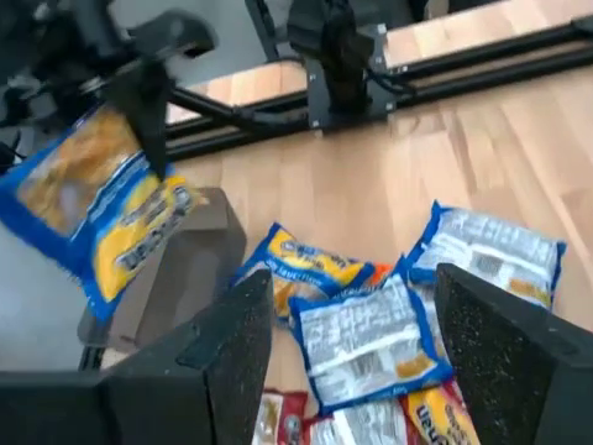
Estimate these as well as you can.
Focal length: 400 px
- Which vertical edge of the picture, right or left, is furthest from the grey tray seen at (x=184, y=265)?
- Right
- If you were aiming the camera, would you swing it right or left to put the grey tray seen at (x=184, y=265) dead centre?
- Left
